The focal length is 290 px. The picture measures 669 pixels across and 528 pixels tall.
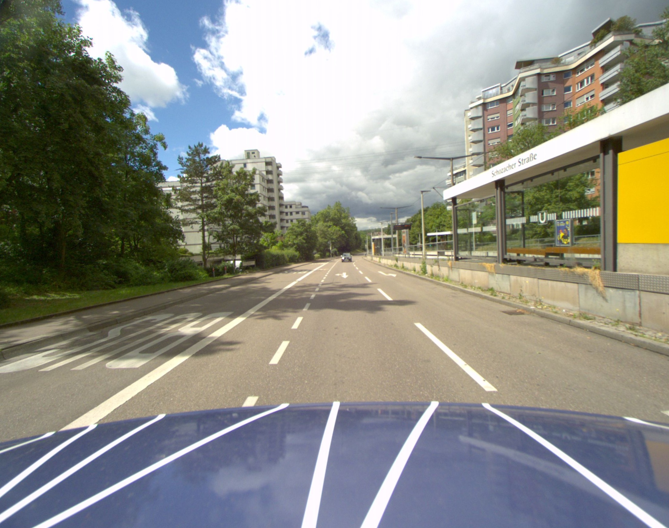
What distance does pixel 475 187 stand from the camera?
32.3 feet

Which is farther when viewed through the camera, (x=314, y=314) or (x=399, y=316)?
(x=314, y=314)

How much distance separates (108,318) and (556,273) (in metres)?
11.6

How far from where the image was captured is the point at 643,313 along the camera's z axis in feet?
15.2

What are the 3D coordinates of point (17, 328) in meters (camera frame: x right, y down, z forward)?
(-7.29, 1.47, 6.79)

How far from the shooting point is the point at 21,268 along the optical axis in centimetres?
1412

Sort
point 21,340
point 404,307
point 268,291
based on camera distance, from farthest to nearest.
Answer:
point 268,291 > point 404,307 > point 21,340

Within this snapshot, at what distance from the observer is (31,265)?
1534 cm

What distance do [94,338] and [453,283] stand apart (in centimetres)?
1212

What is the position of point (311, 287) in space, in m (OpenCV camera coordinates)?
(-1.12, 1.14, 14.18)

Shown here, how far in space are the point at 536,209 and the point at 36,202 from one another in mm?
40600

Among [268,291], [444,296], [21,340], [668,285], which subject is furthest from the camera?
[268,291]

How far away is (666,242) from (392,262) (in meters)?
23.7

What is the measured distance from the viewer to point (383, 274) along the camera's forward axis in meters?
20.7

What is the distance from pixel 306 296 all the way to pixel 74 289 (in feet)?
37.3

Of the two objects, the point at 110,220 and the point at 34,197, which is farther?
the point at 110,220

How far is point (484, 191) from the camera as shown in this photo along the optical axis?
1013 cm

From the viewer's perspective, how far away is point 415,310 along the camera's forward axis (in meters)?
8.12

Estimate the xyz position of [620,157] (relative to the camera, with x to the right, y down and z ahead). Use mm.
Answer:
(5922, -2209, 5922)

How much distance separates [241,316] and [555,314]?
25.4ft

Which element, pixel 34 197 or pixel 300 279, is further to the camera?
pixel 300 279

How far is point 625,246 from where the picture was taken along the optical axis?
4.89 meters

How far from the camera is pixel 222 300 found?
11.4 meters
